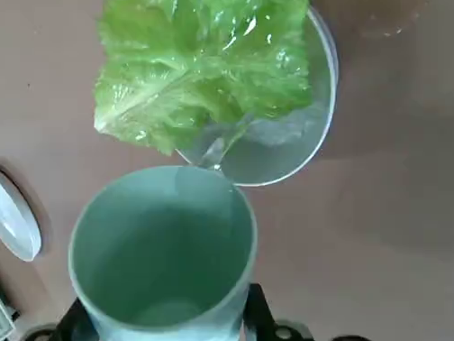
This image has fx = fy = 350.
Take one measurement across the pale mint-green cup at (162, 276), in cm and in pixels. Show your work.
True size ≈ 6.0 cm
Edge pixels: (70, 276), (250, 276)
Size in the image = 250 − 70 = 180 px
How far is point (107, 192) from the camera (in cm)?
13.8
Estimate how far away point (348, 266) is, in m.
0.250
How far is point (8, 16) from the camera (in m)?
0.370
